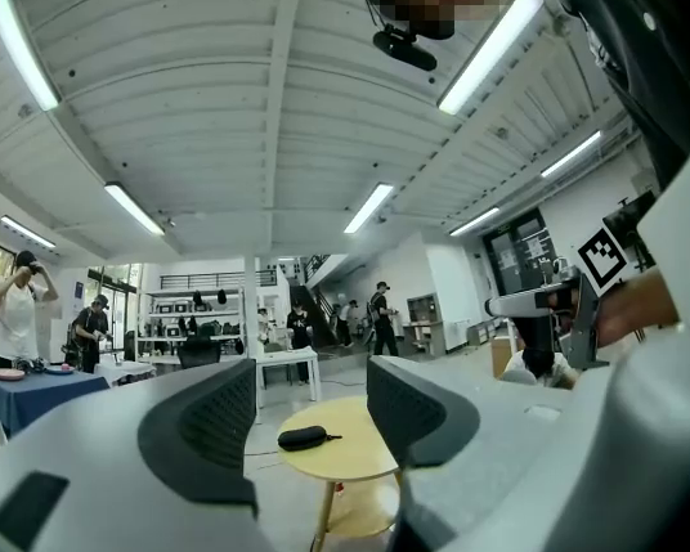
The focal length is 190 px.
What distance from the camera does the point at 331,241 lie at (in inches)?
182.51

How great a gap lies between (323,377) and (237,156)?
4.032 meters

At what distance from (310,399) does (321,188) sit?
10.212 ft

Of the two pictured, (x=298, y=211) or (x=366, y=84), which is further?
(x=298, y=211)

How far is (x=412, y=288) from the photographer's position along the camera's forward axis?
4850 millimetres

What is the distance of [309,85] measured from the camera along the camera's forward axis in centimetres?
117.8

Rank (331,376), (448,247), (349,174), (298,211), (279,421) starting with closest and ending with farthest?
(279,421)
(349,174)
(298,211)
(331,376)
(448,247)

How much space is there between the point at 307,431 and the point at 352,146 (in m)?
2.460

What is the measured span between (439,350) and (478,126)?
3.966m

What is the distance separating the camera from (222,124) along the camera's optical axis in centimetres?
127.6

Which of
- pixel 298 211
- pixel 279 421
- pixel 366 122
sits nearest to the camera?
pixel 366 122

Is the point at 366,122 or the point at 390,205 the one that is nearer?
the point at 366,122

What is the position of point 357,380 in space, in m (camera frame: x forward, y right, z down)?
(3.377, 0.255, 1.898)

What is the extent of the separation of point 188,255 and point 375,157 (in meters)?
3.991

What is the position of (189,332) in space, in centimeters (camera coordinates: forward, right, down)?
(269.9, -263.7, 104.1)

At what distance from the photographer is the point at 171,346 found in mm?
3012

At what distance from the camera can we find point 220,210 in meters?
2.521

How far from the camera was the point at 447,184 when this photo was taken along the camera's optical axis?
3.031m

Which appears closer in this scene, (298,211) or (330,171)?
(330,171)

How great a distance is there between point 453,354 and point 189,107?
5.526 metres

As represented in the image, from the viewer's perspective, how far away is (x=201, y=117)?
1.129 m

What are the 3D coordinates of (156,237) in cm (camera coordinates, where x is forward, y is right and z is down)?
(258.6, -347.1, -67.6)

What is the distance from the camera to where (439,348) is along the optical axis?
3.948 metres
